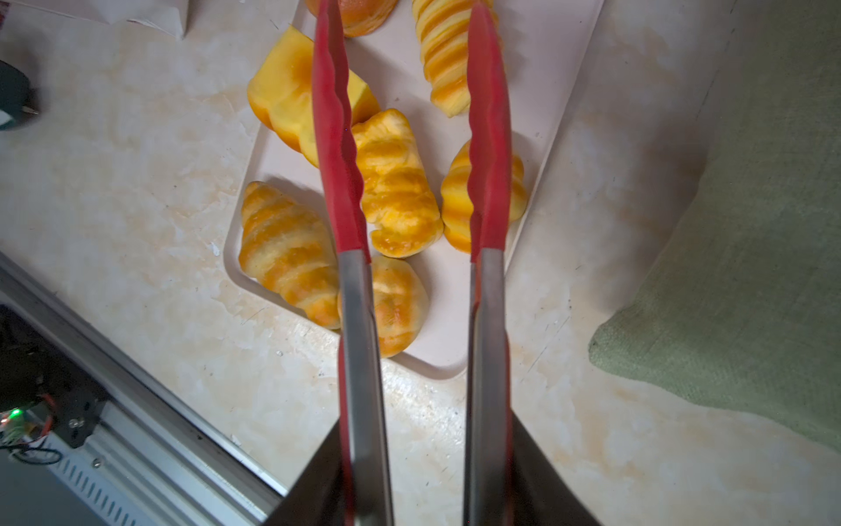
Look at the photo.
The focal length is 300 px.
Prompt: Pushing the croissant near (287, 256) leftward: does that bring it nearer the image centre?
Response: No.

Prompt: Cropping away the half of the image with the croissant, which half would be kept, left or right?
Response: Right.

